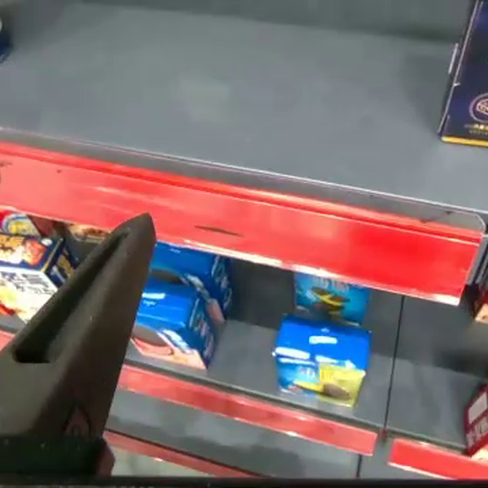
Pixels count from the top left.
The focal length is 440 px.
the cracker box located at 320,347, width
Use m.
Just about 0.093 m.
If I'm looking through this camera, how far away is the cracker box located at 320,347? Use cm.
Approximately 45.0 cm.
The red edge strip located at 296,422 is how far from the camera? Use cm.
Its depth is about 54.3 cm.
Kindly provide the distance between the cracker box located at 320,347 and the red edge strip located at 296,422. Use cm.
approx 14.8 cm
